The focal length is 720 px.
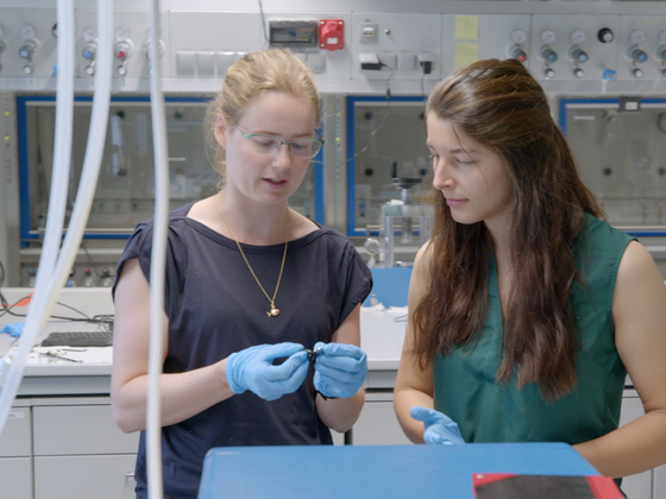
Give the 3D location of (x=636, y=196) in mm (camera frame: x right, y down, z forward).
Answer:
(1855, -323, 4390)

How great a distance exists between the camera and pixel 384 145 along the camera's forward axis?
428cm

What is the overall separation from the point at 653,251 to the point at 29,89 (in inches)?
135

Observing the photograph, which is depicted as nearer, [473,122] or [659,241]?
[473,122]

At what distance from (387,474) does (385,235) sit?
7.92ft

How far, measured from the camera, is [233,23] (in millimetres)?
2936

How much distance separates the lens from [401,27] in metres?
2.99

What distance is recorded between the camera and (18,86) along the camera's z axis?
290cm

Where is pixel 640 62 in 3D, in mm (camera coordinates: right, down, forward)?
(1284, -782, 3003)

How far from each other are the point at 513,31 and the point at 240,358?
236cm

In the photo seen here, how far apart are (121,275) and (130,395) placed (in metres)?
0.20

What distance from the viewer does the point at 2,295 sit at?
305cm

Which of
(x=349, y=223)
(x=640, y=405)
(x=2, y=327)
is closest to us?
(x=640, y=405)

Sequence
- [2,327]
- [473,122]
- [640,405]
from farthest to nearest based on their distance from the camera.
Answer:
[2,327], [640,405], [473,122]

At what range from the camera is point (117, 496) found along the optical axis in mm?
2264

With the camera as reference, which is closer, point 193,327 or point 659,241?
point 193,327

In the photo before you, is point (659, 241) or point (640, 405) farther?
point (659, 241)

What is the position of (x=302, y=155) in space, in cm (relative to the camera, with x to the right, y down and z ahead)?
(-5, -16, 124)

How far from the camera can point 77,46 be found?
2.85 meters

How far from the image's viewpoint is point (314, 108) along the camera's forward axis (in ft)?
4.20

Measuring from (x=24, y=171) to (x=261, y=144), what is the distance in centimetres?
336

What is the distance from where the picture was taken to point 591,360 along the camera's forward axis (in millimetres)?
1156

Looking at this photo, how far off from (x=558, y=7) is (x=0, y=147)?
9.86 ft
